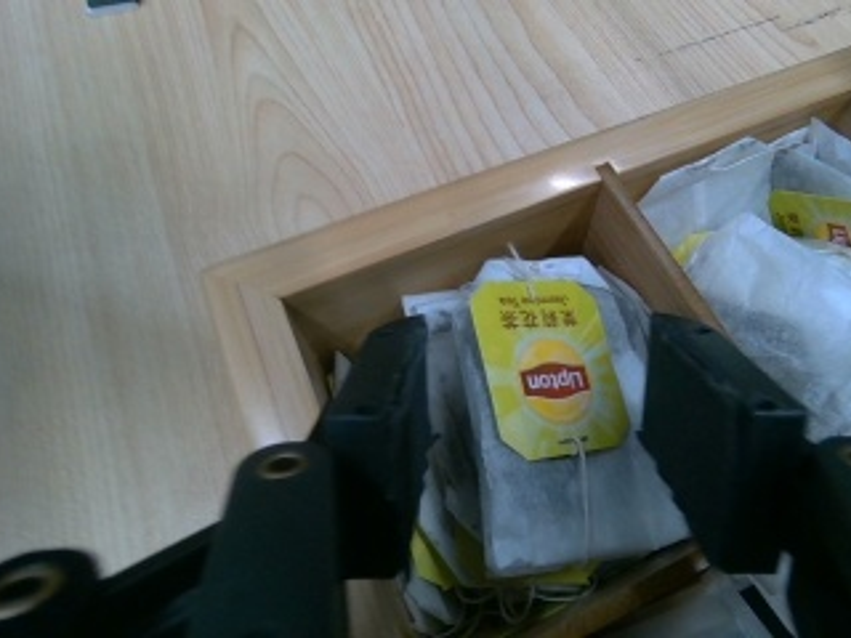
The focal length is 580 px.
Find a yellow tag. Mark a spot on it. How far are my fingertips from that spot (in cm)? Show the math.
Where the fingertips would meet: pixel (534, 352), depth ≈ 11.2 cm
Yellow tag: pixel (538, 322), depth ≈ 10.7 cm
Ahead = object depth - fingertip depth = 10.7 - 11.2 = -0.5 cm
Right of the fingertips ≈ 0.0 cm
Down from the fingertips ≈ -0.6 cm
Distance = √(ahead² + right² + down²) = √((-0.5)² + 0.0² + (-0.6)²) = 0.8 cm
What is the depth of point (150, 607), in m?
0.057
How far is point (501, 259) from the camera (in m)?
0.119
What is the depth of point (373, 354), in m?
0.085
